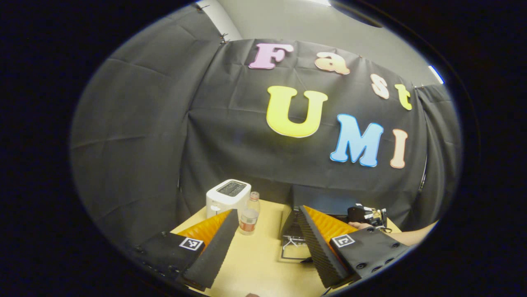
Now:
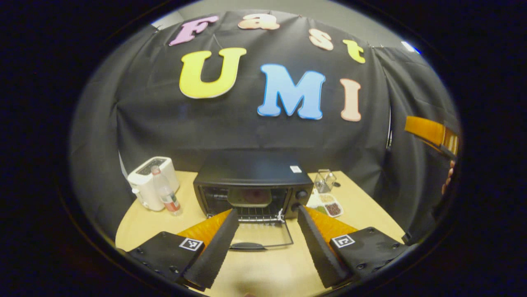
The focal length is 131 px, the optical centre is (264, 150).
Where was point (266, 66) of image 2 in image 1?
[341, 115]
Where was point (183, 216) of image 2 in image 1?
[254, 236]
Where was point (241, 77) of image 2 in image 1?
[322, 124]
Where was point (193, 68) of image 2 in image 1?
[281, 104]
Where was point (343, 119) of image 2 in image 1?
[391, 166]
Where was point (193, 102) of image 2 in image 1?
[277, 137]
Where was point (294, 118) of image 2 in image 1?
[356, 164]
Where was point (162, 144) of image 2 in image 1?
[237, 168]
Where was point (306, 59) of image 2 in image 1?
[369, 109]
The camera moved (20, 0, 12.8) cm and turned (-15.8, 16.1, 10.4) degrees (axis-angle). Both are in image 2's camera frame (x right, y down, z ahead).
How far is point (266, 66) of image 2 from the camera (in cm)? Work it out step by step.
Match in image 1: (341, 115)
Lens distortion: too large to triangulate
Estimated depth ≈ 53.2 cm
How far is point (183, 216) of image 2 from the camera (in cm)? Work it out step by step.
Match in image 1: (254, 236)
Lens distortion: too large to triangulate
Estimated depth ≈ 37.9 cm
